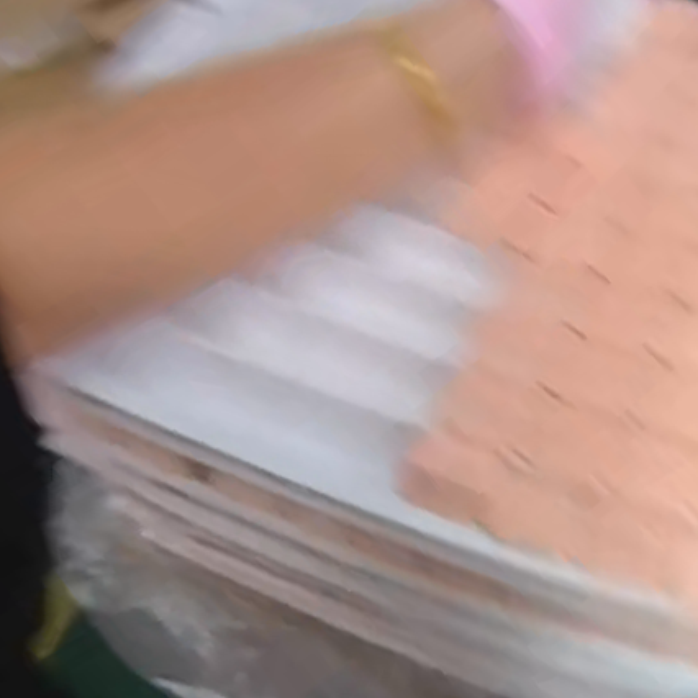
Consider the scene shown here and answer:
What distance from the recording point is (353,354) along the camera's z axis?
0.463m

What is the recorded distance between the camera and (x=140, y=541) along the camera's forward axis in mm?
718

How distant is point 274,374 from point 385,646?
246 mm

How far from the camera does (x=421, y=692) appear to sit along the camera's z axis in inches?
25.25

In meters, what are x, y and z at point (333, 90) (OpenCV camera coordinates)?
(-0.004, -0.096, 0.393)

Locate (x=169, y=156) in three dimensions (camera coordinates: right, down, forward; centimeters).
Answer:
(-6.1, -6.8, 38.6)

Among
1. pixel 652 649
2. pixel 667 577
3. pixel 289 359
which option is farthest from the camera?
pixel 289 359

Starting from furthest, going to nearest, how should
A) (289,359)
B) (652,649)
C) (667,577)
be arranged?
(289,359) → (652,649) → (667,577)

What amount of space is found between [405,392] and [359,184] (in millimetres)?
94

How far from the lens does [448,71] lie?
1.298ft

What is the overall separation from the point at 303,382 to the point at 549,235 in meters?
0.128

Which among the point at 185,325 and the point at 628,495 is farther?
the point at 185,325

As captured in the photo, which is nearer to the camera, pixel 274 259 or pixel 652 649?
pixel 652 649

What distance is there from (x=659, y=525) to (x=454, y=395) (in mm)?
105

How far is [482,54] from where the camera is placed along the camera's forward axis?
39.4cm

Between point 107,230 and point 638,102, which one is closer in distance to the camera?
point 107,230

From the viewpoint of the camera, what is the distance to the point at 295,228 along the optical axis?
42.1 centimetres

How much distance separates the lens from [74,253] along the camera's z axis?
0.388 m

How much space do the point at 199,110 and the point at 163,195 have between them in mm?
33

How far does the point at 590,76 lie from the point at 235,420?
229 millimetres

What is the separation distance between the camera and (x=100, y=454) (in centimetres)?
57.7

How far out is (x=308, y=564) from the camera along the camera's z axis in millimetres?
570

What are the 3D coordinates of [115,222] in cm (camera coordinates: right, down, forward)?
(-8.0, -4.5, 38.9)
